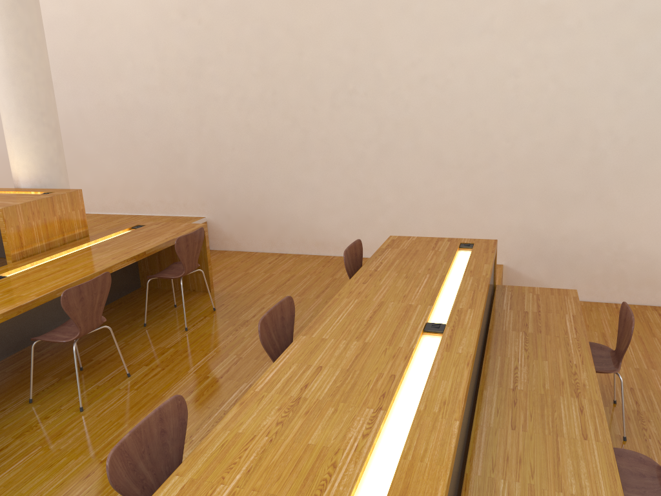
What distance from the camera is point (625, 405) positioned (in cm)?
355

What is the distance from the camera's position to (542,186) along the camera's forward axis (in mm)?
5117

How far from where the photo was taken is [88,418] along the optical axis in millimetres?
3089

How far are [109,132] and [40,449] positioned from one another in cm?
439

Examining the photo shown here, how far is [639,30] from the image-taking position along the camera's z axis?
4574 millimetres

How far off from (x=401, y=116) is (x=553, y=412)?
11.5 feet

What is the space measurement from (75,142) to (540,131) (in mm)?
5044

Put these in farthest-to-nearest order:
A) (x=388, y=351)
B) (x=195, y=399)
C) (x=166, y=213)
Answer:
(x=166, y=213)
(x=195, y=399)
(x=388, y=351)

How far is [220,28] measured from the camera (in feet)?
18.7

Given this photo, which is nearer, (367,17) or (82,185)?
(367,17)

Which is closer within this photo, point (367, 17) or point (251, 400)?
point (251, 400)

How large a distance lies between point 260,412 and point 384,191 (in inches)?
153

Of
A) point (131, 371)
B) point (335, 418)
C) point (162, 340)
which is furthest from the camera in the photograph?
point (162, 340)

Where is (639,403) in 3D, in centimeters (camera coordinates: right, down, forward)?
(192, 97, 356)

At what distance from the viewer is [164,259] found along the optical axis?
5.06 meters

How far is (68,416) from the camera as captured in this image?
3.12 meters

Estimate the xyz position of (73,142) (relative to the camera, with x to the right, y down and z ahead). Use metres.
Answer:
(-2.97, -1.22, 6.62)

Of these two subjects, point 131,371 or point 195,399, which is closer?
point 195,399

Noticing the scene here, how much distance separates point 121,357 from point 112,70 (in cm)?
392

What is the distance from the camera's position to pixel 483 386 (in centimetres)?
266

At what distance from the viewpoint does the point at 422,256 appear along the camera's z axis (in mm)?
3642

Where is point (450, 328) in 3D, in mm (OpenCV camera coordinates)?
(532, 357, 2542)

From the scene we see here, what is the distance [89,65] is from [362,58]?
310 cm
